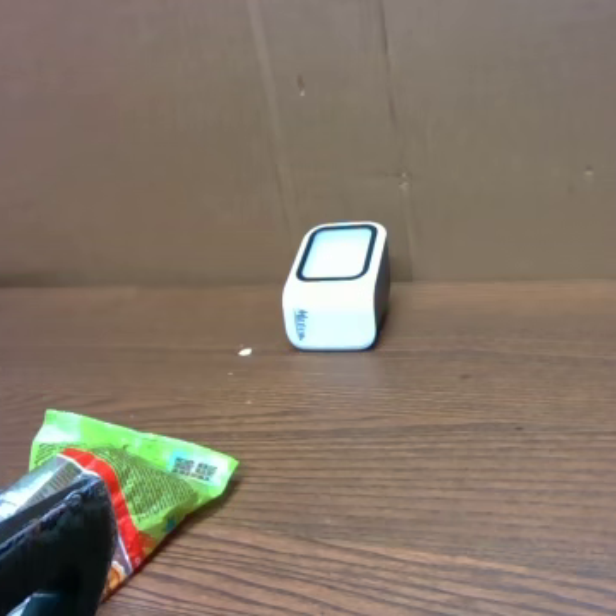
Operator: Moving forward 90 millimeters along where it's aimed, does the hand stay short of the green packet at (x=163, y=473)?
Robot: yes
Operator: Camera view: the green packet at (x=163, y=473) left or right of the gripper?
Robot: left
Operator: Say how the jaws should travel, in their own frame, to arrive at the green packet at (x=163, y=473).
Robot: left: 142 millimeters / down: 176 millimeters / forward: 208 millimeters
